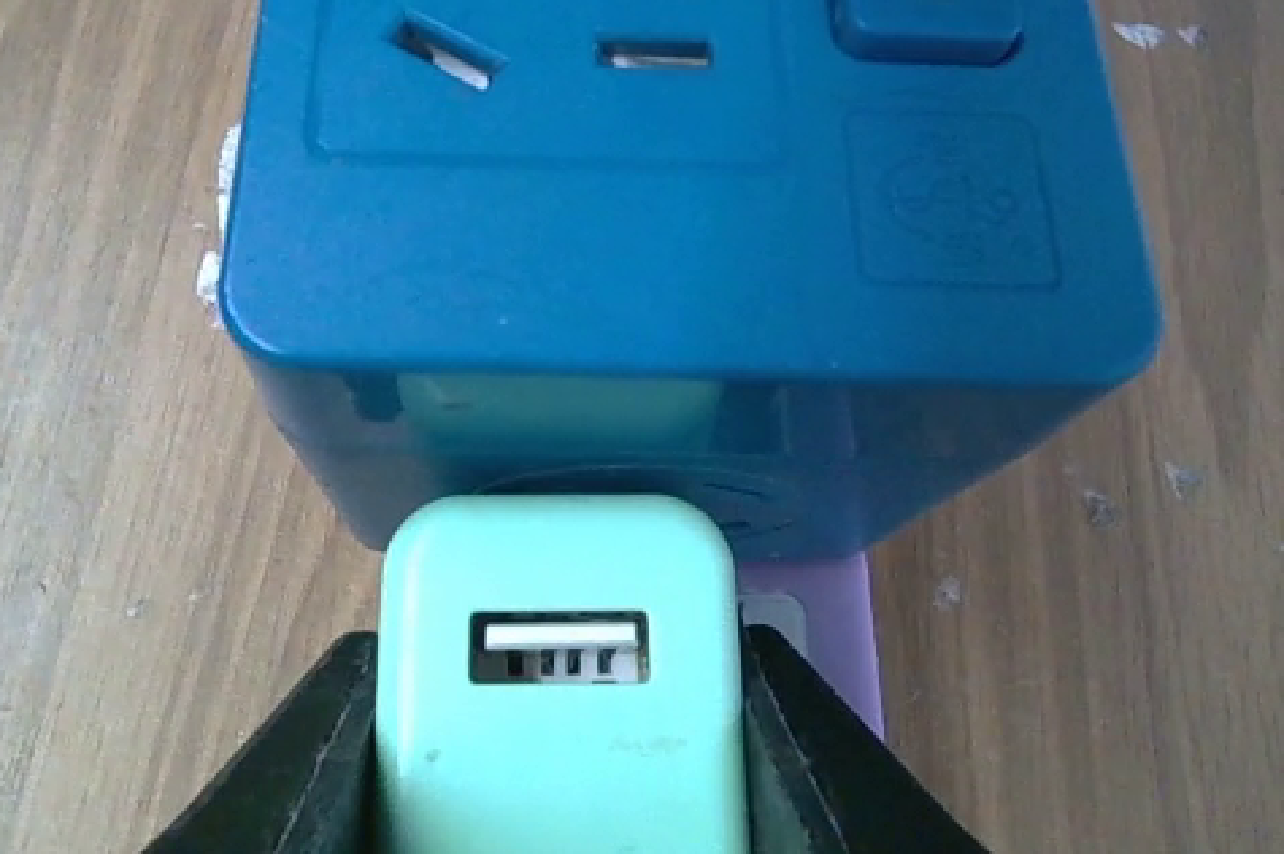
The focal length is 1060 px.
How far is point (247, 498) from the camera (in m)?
0.149
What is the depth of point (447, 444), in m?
0.074
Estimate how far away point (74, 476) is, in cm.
14.8
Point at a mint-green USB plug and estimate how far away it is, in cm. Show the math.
Position in the image: (558, 690)
Opposite edges: (377, 735), (742, 735)
Apparent span = 742 - 377 = 365 px
Physical span ~ 2.4 cm
Depth = focal length * physical span / apparent span = 1060 * 2.4 / 365 = 7.0 cm
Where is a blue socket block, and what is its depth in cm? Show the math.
Position in the image: (685, 160)
Opposite edges: (246, 110), (1121, 148)
Apparent span = sqrt((1121 - 246)**2 + (148 - 110)**2) = 876 px
Physical span ~ 5.7 cm
Depth = focal length * physical span / apparent span = 1060 * 5.7 / 876 = 6.9 cm
